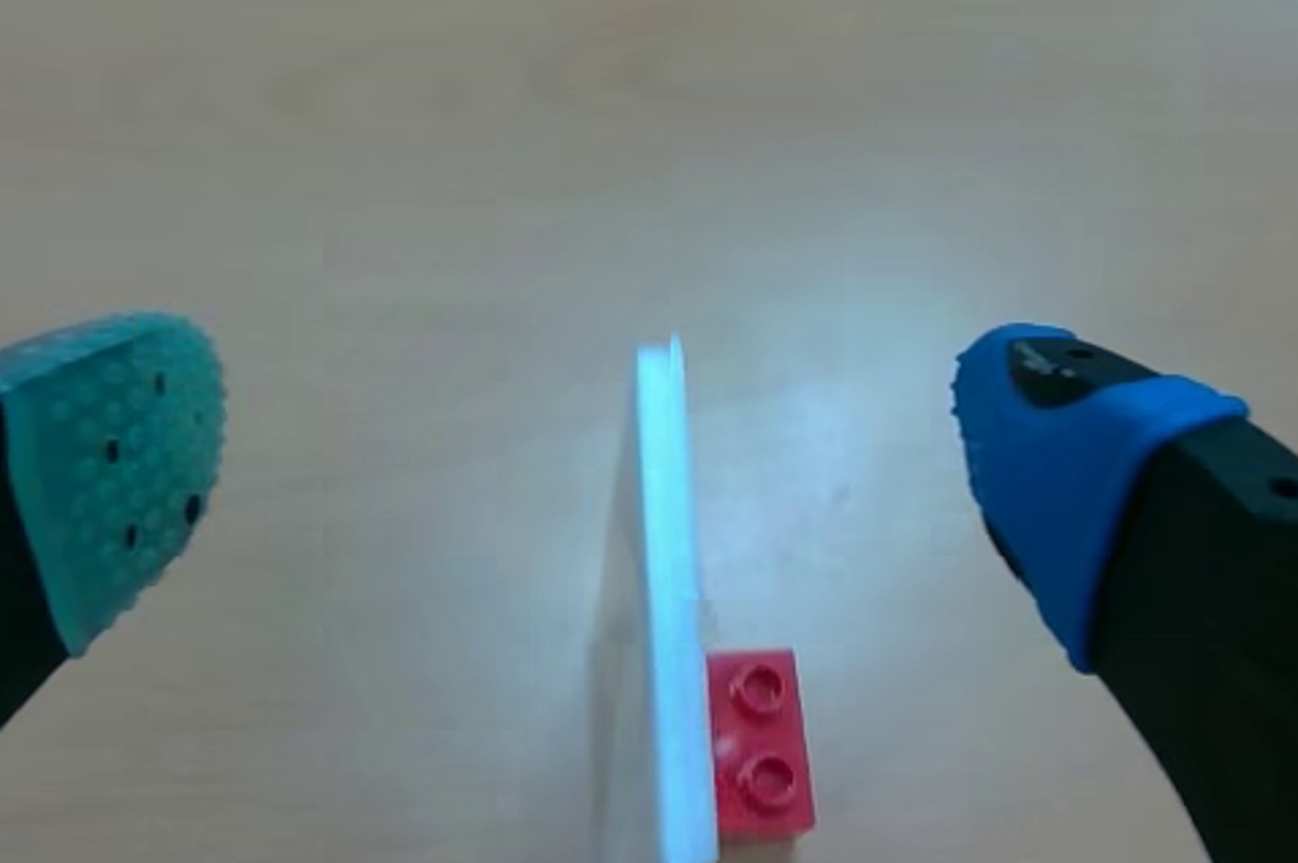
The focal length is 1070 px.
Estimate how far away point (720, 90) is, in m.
0.324
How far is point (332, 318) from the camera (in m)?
0.269
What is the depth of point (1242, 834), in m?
0.080
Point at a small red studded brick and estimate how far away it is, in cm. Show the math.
Position in the image: (756, 742)
Edge pixels: (752, 649), (768, 841)
Size in the image = √((768 − 752)² + (841 − 649)²) = 193 px
Actual size ≈ 3.5 cm
Distance = focal length × actual size ÷ size in the image = 1070 × 3.5 ÷ 193 = 19.4 cm
